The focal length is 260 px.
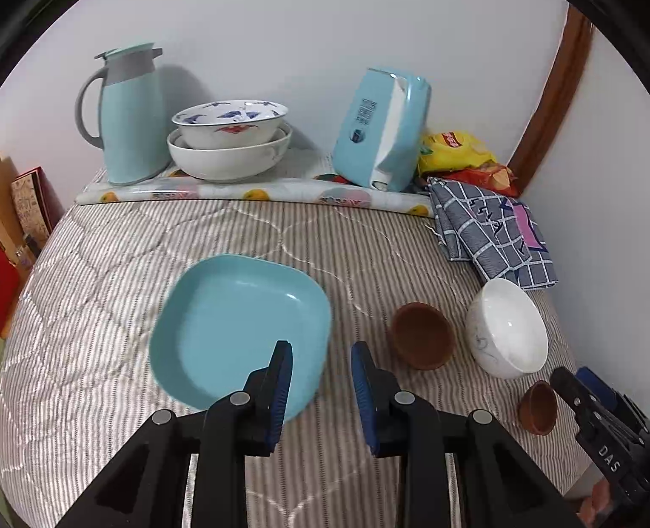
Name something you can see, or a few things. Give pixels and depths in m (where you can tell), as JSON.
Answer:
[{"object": "white bowl", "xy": [506, 327], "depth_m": 0.266}, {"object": "brown bowl", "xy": [421, 336], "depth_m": 0.254}, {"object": "smaller brown cup", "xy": [538, 406]}, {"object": "blue plate", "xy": [240, 327], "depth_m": 0.221}]

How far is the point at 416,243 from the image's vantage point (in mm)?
363

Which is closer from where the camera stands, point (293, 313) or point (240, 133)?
point (293, 313)

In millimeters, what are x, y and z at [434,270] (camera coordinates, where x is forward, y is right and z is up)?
(337, 149, -7)

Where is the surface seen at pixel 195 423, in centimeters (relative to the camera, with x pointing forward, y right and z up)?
(6.6, -4.2, -5.1)

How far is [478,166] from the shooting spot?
0.422m

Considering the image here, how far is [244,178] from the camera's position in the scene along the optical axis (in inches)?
13.80

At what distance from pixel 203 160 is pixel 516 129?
2.297 ft

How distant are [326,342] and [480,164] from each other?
0.456m

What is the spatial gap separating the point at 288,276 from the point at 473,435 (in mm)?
201

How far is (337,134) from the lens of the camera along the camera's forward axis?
1.588 feet

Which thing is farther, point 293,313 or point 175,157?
point 175,157

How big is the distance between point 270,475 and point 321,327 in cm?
13.5

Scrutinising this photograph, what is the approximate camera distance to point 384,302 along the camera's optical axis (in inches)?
11.26

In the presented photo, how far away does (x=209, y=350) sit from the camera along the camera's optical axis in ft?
0.666

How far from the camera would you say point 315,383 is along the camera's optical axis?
0.178 meters

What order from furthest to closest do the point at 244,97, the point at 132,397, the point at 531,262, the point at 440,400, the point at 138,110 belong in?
the point at 244,97, the point at 531,262, the point at 138,110, the point at 440,400, the point at 132,397

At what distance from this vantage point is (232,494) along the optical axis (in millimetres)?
38
